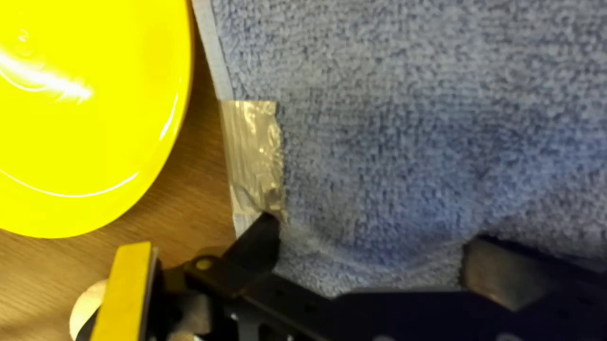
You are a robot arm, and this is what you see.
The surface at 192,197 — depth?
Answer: 17.7 centimetres.
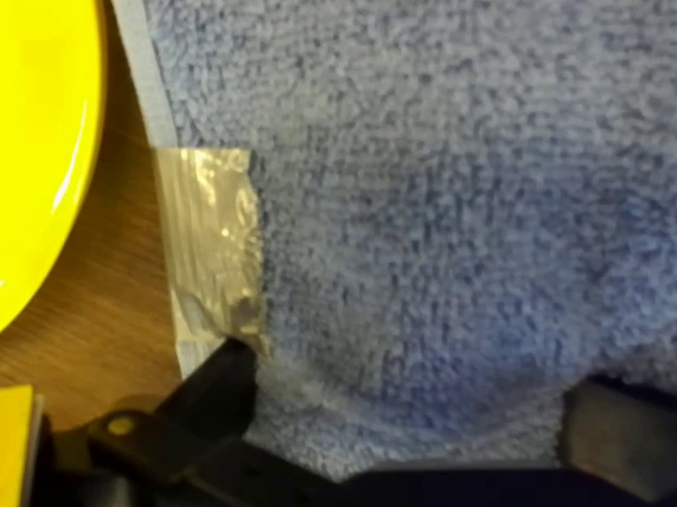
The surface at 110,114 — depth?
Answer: 15.6 centimetres.
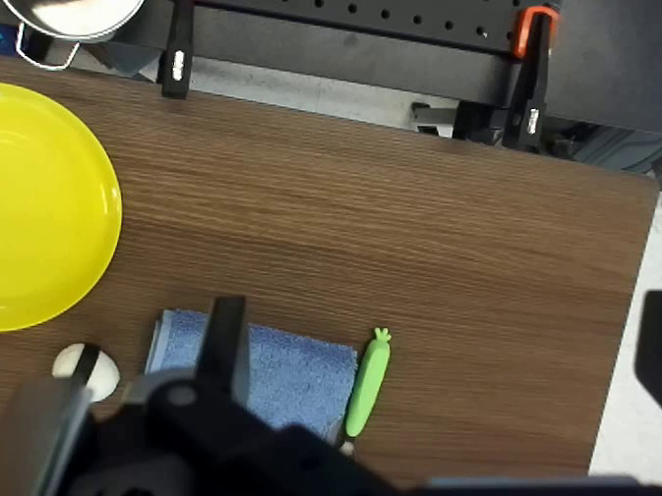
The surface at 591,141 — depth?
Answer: 66.6 centimetres.
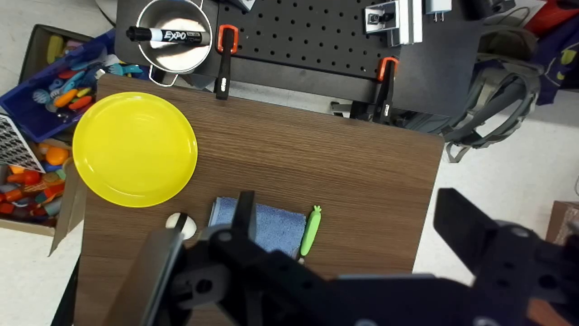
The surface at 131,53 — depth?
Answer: 51.8 centimetres.
